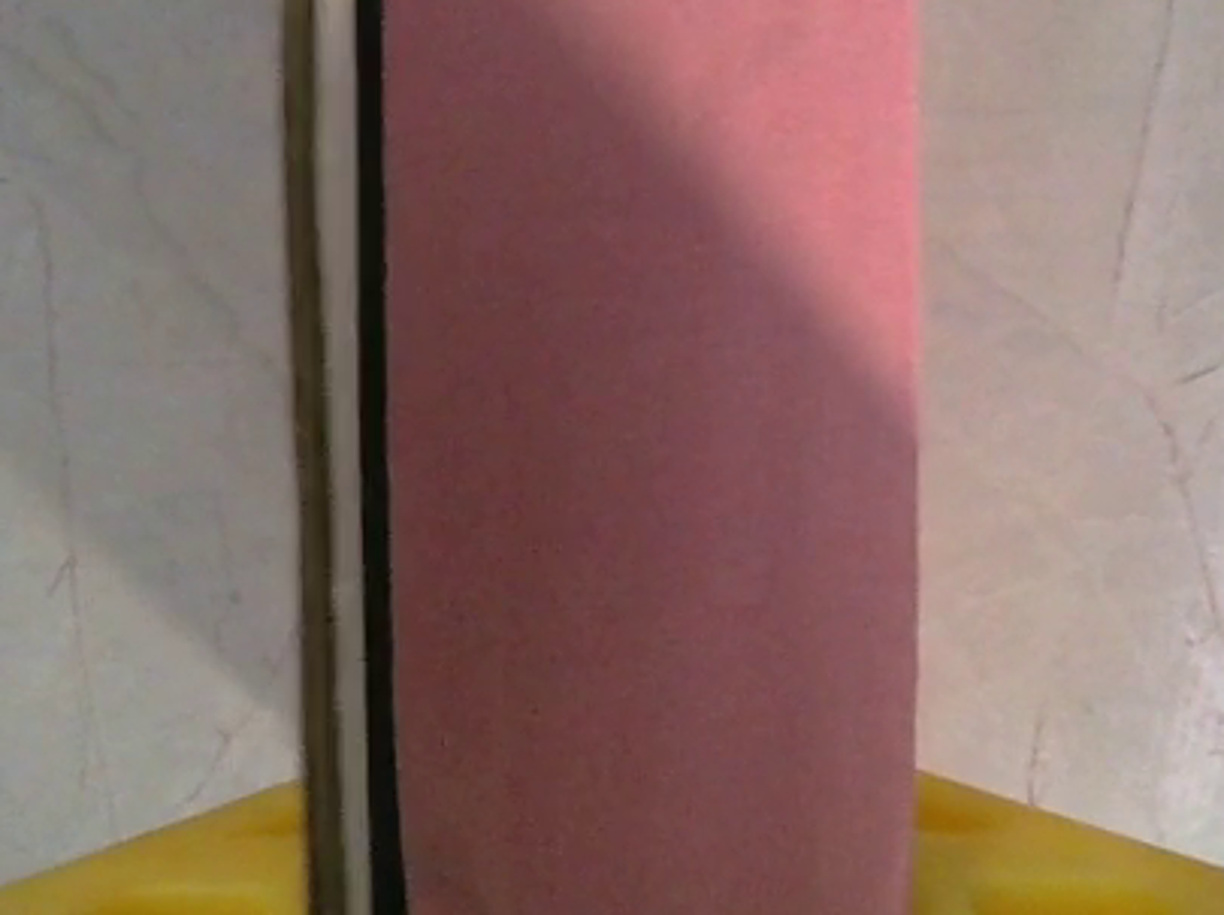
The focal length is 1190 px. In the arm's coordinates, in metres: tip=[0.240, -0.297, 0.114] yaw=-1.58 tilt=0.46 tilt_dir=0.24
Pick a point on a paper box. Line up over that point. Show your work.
Paper box: at (639, 375)
Spot straight below the gripper: (615, 824)
Gap right in the image ≈ 0.006 m
Gap up in the image ≈ 0.036 m
Image right, in the arm's axes = (cos(yaw), sin(yaw)) = (cos(-1.58), sin(-1.58)) = (-0.009, -1.000)
Image up, in the arm's axes = (-sin(yaw), cos(yaw)) = (1.000, -0.009)
Move = gap right × image right + gap up × image up = 0.006 × (-0.009, -1.000) + 0.036 × (1.000, -0.009) = (0.036, -0.006) m
Target = tip + move = (0.240, -0.297) + (0.036, -0.006) = (0.276, -0.303) m
Length of the move = √(0.036² + (-0.006)²) = 0.036 m
Lined up to begin with (within 0.02 m)? 0.036 ≥ 0.02, so no
